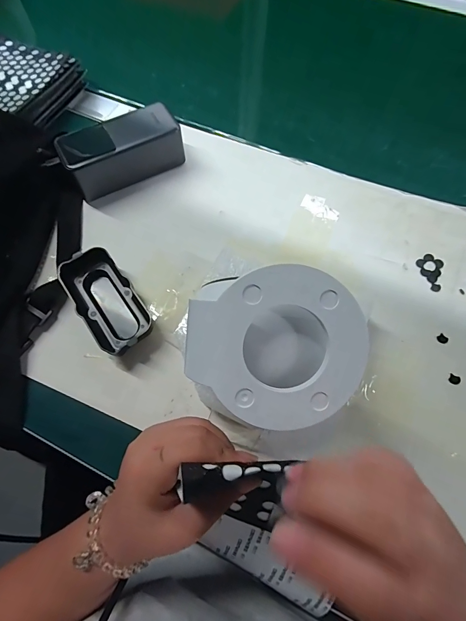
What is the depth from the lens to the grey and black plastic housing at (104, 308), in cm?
31.2
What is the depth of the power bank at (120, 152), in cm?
37.2
